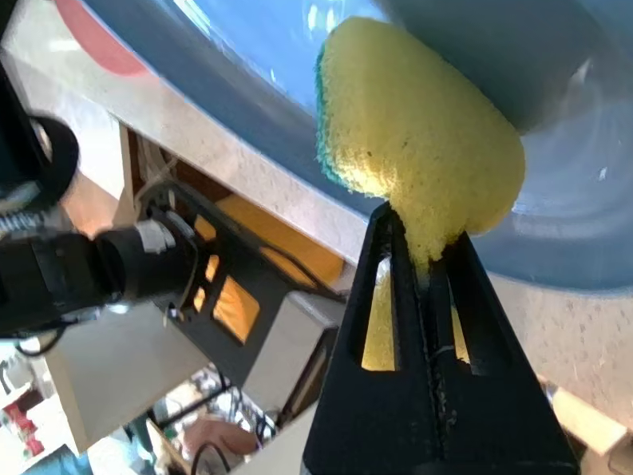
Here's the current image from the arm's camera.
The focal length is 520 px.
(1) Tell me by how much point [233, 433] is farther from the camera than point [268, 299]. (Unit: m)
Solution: 1.57 metres
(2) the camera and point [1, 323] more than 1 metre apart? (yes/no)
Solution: No
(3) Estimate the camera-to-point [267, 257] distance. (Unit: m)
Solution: 0.51 metres
